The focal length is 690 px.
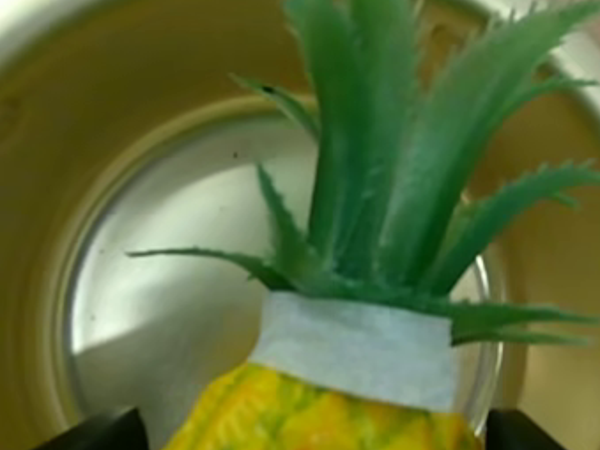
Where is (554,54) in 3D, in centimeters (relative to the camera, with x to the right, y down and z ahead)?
(5.0, -3.3, 12.9)

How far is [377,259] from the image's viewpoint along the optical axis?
96 mm

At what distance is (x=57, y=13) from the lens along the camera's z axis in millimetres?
126

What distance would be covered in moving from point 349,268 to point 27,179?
9.4 cm

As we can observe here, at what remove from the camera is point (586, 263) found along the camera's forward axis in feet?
0.503

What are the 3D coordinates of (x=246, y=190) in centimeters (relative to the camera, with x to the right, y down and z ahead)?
(-1.4, -0.9, 19.6)

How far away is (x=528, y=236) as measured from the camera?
0.176 metres

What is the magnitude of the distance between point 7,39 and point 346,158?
0.067 m

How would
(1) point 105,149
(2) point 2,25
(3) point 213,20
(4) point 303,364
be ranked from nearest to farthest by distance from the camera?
(4) point 303,364 → (2) point 2,25 → (3) point 213,20 → (1) point 105,149

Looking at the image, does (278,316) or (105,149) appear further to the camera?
(105,149)

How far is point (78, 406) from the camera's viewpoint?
7.40 inches

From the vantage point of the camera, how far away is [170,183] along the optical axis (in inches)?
7.66

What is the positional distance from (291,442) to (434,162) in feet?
0.138

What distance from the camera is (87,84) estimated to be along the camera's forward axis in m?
0.152

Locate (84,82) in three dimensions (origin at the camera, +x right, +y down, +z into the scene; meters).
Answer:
(-0.044, -0.030, 0.151)

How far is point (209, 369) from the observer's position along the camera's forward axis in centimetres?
19.1

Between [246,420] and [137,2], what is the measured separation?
0.082 m

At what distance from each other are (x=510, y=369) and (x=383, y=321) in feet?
0.375

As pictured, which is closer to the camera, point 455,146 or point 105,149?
point 455,146

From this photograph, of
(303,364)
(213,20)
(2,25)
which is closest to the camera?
(303,364)

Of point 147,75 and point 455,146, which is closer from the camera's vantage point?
point 455,146

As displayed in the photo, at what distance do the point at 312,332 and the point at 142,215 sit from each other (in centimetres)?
10.8

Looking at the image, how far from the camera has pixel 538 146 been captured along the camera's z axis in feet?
0.478
